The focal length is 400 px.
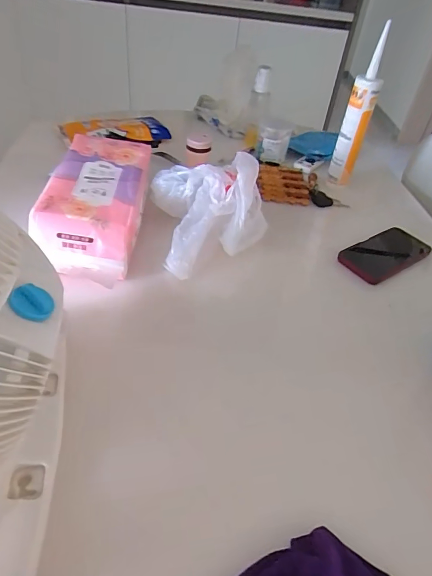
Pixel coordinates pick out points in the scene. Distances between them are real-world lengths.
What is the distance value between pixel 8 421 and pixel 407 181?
0.99 metres

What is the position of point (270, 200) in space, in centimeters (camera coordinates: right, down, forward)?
(10.6, -17.2, 78.1)

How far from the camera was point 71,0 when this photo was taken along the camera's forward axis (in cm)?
144.4

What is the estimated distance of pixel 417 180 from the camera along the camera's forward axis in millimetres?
971

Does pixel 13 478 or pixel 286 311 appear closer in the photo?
pixel 13 478

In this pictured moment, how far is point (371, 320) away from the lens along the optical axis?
58.7 cm

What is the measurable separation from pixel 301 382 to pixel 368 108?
502 mm

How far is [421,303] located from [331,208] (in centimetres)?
28.7

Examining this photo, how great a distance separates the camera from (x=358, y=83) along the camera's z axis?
0.70m

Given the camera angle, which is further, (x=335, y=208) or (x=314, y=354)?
(x=335, y=208)

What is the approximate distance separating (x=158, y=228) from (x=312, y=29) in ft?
3.78

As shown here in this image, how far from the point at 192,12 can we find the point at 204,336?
4.437 ft

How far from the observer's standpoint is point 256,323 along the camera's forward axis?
628mm

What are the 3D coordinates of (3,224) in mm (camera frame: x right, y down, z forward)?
(-151, -45, 283)

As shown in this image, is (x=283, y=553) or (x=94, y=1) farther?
(x=94, y=1)

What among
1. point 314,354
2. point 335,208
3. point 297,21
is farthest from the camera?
point 297,21

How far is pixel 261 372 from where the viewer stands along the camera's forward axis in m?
0.61

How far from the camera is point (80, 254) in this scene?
1.748 feet

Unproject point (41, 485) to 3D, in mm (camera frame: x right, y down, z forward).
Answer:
(-153, 172, 351)

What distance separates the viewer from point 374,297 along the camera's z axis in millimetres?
597

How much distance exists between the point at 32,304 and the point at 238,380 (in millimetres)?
400

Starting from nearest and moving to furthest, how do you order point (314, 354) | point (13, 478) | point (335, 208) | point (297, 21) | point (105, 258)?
point (13, 478)
point (105, 258)
point (314, 354)
point (335, 208)
point (297, 21)

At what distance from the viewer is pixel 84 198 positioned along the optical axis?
56.5 cm
